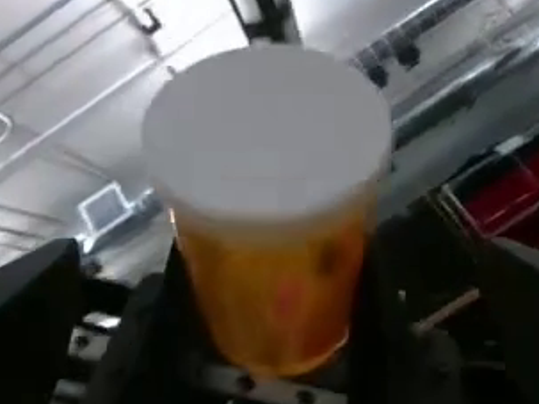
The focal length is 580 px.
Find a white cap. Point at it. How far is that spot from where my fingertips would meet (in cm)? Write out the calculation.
Where the fingertips would meet: at (278, 259), depth: about 10.9 cm
White cap: at (265, 129), depth: about 10.5 cm
Ahead = object depth - fingertip depth = 10.5 - 10.9 = -0.4 cm
Right of the fingertips: about -0.3 cm
Down from the fingertips: about -2.4 cm
Distance = sqrt(ahead^2 + right^2 + down^2) = sqrt((-0.4)^2 + (-0.3)^2 + (-2.4)^2) = 2.5 cm
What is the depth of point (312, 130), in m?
0.10
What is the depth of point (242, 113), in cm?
10.8
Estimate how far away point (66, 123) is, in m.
3.48
